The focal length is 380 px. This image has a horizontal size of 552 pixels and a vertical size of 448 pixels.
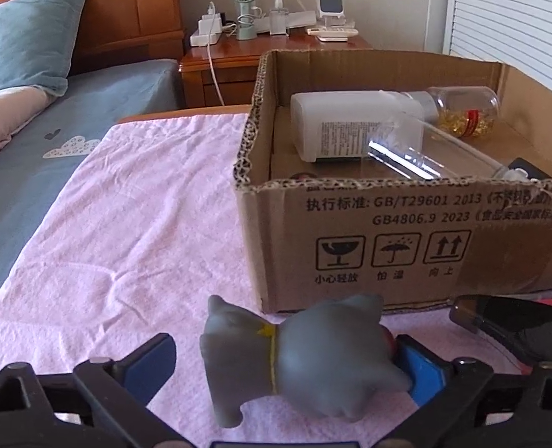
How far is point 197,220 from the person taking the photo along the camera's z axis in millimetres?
251

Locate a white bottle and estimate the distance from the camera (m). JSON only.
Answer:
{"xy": [350, 131], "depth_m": 0.235}

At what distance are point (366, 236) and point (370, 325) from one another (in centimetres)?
3.8

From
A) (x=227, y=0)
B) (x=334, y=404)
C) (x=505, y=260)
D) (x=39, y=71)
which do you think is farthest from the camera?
(x=227, y=0)

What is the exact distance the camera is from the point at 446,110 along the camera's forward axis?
0.893 feet

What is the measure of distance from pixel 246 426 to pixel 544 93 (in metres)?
0.35

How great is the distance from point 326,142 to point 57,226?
207 millimetres

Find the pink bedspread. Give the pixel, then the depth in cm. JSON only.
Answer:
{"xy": [126, 233], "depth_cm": 24.6}

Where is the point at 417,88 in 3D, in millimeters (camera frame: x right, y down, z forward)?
(141, -138, 346)

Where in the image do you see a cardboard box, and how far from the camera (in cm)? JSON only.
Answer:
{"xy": [466, 238], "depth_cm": 15.2}

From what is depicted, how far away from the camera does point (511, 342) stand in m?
0.14

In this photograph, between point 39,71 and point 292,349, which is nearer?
point 292,349

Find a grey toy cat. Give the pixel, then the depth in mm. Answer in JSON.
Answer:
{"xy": [309, 365], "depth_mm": 119}

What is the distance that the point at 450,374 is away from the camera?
96 mm

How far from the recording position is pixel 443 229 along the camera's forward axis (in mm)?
148

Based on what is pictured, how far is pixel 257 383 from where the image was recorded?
12.4 cm

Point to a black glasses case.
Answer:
[538,334]

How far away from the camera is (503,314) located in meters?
0.15

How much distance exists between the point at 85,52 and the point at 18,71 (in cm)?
27.2

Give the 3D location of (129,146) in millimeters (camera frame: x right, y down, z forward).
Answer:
(-144, -77, 349)

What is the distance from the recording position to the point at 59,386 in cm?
8.0
